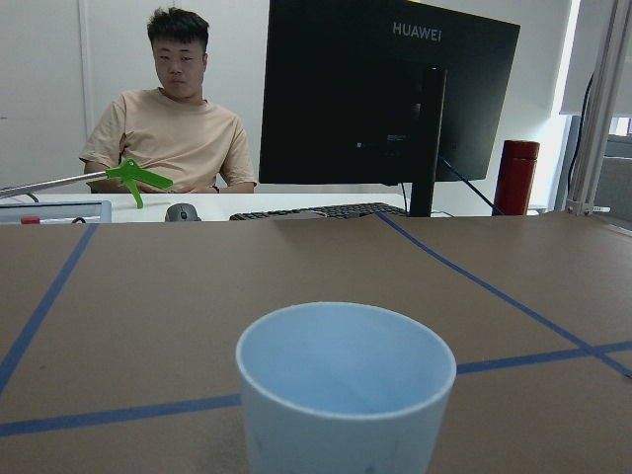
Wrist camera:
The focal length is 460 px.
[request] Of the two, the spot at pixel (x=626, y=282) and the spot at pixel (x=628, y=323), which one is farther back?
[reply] spot at pixel (x=626, y=282)
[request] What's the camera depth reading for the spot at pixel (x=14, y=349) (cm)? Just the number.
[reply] 30.3
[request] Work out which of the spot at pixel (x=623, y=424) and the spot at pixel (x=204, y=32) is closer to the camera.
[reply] spot at pixel (x=623, y=424)
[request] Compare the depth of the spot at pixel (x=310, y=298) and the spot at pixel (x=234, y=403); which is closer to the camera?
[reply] spot at pixel (x=234, y=403)
